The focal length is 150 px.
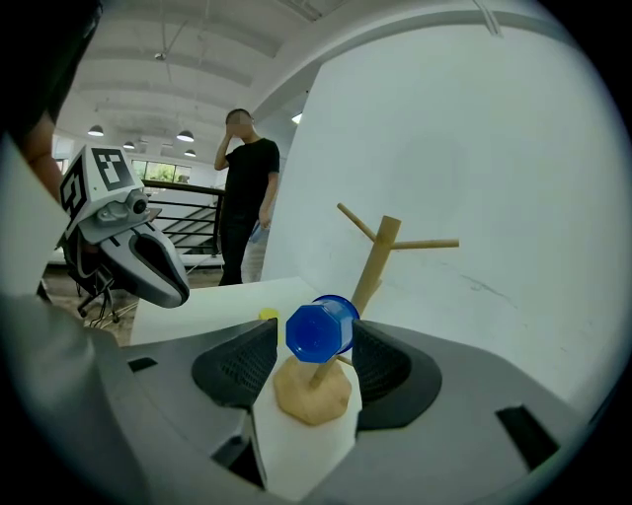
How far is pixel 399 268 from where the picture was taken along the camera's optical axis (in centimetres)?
38.8

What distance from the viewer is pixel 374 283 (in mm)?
169

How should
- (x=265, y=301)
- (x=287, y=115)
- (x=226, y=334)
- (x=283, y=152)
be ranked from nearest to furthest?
(x=226, y=334) < (x=265, y=301) < (x=287, y=115) < (x=283, y=152)

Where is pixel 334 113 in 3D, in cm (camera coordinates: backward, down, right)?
(-56.4, -65.3, 8.8)

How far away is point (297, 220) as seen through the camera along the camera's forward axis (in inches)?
29.12

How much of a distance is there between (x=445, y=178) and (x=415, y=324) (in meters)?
0.40

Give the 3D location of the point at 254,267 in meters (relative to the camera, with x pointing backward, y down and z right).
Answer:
(-2.315, 0.294, -1.004)

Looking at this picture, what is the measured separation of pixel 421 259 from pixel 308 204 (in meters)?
0.52

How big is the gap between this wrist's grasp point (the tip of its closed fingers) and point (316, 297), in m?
0.49

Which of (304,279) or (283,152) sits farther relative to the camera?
(283,152)

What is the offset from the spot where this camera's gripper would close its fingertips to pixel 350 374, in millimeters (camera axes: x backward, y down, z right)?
(-180, 242, 88)

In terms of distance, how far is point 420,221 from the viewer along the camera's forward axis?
348 mm

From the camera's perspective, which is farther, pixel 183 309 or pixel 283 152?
pixel 283 152

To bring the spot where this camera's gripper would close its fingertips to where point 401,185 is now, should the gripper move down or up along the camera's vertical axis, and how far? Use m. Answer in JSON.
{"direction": "up", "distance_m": 0.241}

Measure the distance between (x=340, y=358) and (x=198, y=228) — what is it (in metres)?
3.23

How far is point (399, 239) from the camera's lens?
0.39 m

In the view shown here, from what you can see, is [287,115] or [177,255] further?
[287,115]

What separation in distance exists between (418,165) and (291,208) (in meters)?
0.61

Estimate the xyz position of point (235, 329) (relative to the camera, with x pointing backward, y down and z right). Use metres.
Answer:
(-0.070, 0.044, -0.044)

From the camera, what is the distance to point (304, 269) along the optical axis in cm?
68.7

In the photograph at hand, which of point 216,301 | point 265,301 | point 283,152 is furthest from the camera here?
point 283,152

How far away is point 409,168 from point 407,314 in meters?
0.42

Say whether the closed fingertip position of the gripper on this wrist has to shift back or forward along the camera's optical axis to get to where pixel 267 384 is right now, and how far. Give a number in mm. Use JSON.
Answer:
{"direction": "forward", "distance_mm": 120}

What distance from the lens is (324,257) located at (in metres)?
0.60

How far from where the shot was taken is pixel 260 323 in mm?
86

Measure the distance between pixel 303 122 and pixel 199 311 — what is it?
1055 millimetres

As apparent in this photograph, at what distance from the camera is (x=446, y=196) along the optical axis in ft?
0.96
